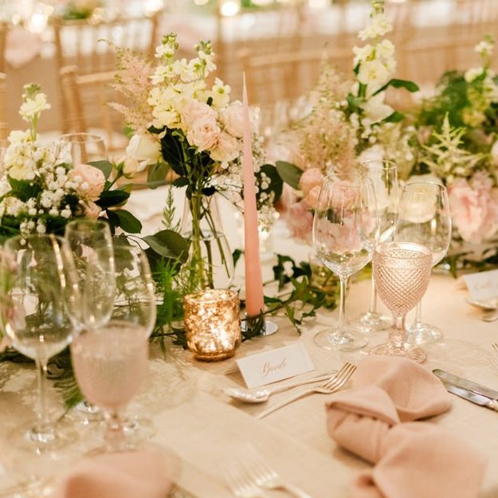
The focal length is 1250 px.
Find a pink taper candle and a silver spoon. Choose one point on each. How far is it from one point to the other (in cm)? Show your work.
Pink taper candle: at (250, 219), depth ≈ 161.7 cm
Silver spoon: at (269, 392), depth ≈ 145.9 cm
Difference in the image plane ≈ 21.2 cm
Depth difference = 161.7 - 145.9 = 15.8 cm
Straight-line distance = √(difference in the image plane² + depth difference²) = √(21.2² + 15.8²) = 26.4 cm
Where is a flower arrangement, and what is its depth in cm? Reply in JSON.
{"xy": [192, 136], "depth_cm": 155.7}
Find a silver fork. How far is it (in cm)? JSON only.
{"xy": [278, 483], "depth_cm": 125.7}
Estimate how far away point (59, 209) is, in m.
1.490
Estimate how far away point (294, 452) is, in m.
1.318
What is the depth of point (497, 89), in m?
2.011
